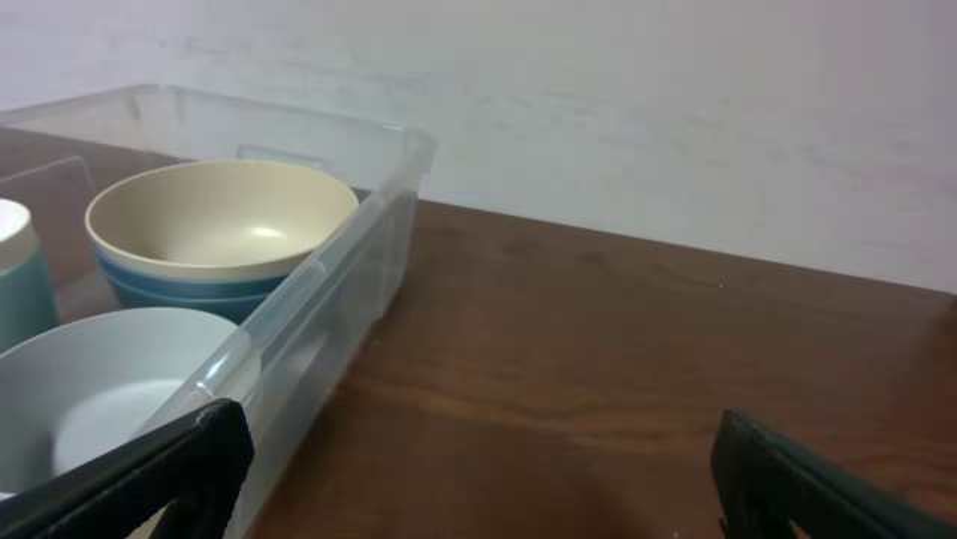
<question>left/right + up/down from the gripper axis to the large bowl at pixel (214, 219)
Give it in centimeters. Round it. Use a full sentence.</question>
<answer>In the gripper's frame, pointing the fingers straight at the large bowl at pixel (214, 219) calls for a shift of 21 cm left and 5 cm down.</answer>
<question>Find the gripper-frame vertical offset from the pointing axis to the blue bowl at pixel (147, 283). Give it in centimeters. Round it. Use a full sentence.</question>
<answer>The TCP, moving up or down in gripper coordinates to center on the blue bowl at pixel (147, 283), needs to go 5 cm down.</answer>
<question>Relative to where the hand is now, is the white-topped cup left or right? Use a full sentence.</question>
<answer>Measured against the claw, the white-topped cup lies left.</answer>
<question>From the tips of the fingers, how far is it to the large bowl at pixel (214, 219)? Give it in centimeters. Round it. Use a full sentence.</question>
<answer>Measured at the fingertips, my distance to the large bowl at pixel (214, 219) is 37 cm.</answer>
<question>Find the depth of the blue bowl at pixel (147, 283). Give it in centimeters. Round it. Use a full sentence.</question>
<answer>The blue bowl at pixel (147, 283) lies at roughly 26 cm from the camera.</answer>
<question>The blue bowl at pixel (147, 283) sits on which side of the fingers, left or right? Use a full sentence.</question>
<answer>Aligning the TCP with the blue bowl at pixel (147, 283) requires a shift to the left.</answer>
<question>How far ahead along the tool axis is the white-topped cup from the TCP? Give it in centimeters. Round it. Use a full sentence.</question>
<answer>The gripper's remaining advance to be level with the white-topped cup is 15 cm.</answer>
